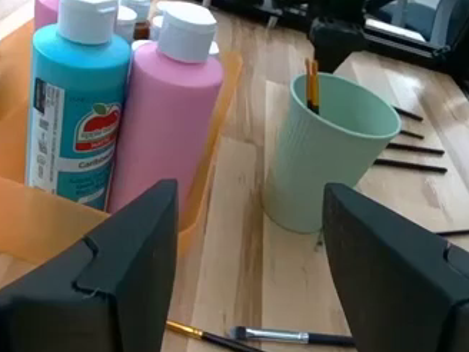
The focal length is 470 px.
Relative to the small blue bottle near (82,55), which way, left or right in the camera view, is the gripper's sideways misalignment?
[1] right
[2] left
1
In which direction, leftward or rightward from the camera, would a sideways sweep of the taller pink bottle near (176,75) bring it into contact with the small blue bottle near (82,55)?
[1] rightward
[2] leftward
2
